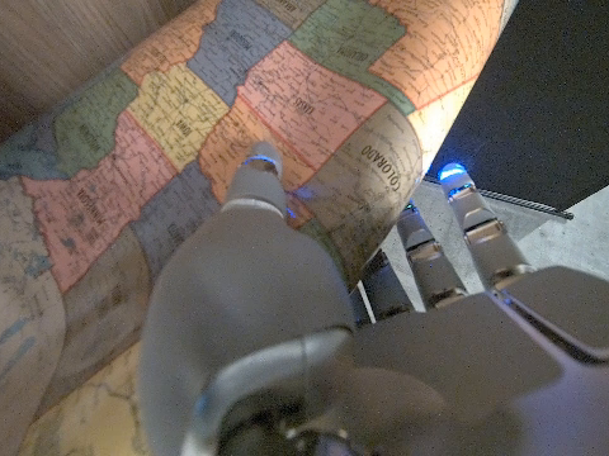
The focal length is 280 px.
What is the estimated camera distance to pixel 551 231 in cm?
94.2

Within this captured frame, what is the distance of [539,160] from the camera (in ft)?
2.561

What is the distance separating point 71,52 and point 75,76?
0.017 metres

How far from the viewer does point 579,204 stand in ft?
3.185

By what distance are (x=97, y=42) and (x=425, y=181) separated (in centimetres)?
101.6

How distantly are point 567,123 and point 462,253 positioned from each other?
17.13 inches

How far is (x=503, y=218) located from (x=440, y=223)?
0.746 feet

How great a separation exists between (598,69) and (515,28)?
18.9 centimetres

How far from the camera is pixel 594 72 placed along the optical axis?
55.1 cm

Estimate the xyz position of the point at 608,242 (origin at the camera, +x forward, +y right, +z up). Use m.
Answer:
(0.911, 1.071, -0.047)

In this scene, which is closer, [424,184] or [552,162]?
[552,162]

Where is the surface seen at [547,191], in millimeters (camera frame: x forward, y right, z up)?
(875, 802, 109)

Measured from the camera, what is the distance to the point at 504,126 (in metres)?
0.731

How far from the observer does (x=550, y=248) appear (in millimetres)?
918

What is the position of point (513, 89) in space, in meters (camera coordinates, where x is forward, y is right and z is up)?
(0.643, 0.494, 0.300)

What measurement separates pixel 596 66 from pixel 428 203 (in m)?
0.542

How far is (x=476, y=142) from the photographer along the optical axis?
0.813 m

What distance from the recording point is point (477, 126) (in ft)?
2.502

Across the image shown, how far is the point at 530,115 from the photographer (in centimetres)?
68.0
